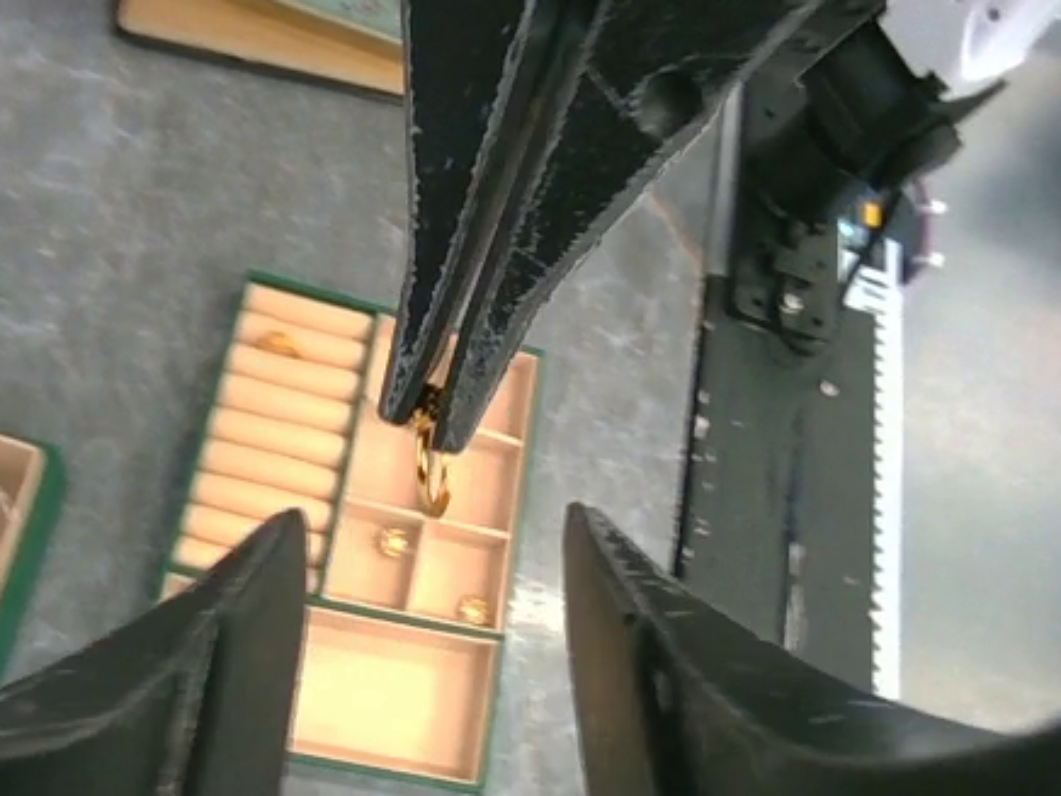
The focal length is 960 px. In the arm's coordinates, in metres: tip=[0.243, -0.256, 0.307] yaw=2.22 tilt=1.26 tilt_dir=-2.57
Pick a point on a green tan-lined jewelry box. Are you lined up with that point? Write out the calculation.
Green tan-lined jewelry box: at (411, 588)
Where the gripper would land if it went straight down: (290, 691)
Gap right in the picture ≈ 0.052 m
Gap up in the picture ≈ 0.045 m
Picture right, in the arm's axes = (cos(yaw), sin(yaw)) = (cos(2.22), sin(2.22)) = (-0.605, 0.797)
Picture up, in the arm's axes = (-sin(yaw), cos(yaw)) = (-0.797, -0.605)
Move = gap right × picture right + gap up × picture up = 0.052 × (-0.605, 0.797) + 0.045 × (-0.797, -0.605) = (-0.067, 0.014) m
New position = tip + move = (0.243, -0.256) + (-0.067, 0.014) = (0.176, -0.242) m
Distance to move = √((-0.067)² + 0.014²) = 0.068 m
Lined up (within 0.02 m)? 0.068 ≥ 0.02, so no
